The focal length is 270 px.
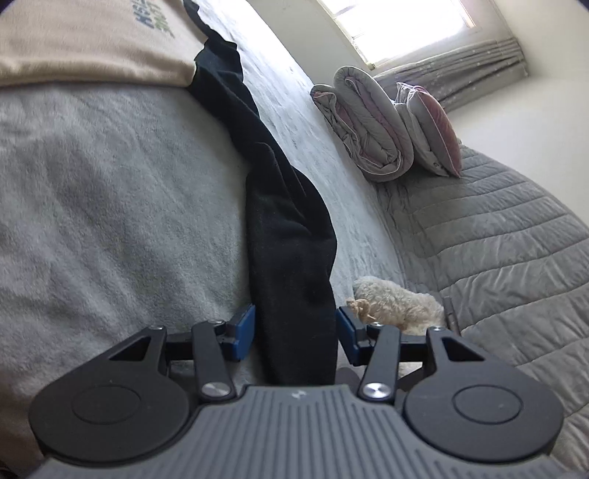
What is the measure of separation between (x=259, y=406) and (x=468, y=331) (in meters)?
0.55

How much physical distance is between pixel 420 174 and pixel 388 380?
127.0 cm

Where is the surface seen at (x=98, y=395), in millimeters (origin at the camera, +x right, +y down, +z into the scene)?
(-47, 36, 45)

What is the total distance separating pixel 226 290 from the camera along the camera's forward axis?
150 mm

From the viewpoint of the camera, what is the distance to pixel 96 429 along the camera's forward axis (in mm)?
36

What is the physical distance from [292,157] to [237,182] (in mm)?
189

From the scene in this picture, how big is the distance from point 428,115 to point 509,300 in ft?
2.60

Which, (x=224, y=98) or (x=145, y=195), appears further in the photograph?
(x=224, y=98)

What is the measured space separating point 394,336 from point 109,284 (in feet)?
0.36

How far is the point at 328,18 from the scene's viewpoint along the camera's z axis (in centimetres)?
188.0

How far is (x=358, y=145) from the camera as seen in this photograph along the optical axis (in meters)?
1.03

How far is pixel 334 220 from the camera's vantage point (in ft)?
1.33

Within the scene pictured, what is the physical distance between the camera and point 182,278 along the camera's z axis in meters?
0.13

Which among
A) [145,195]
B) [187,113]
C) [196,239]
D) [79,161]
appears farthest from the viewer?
[187,113]

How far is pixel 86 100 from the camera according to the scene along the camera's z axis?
10.4cm

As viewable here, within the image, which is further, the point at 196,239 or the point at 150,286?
the point at 196,239

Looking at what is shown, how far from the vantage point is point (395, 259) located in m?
0.64

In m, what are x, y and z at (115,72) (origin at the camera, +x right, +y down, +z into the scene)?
(-0.117, -0.112, 0.123)

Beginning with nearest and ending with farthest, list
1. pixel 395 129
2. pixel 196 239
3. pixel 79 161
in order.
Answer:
pixel 79 161 → pixel 196 239 → pixel 395 129

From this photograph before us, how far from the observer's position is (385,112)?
0.97 meters

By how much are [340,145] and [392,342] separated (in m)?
0.91

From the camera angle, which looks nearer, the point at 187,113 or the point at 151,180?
the point at 151,180

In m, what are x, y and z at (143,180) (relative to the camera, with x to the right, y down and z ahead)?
(-0.082, -0.035, 0.128)
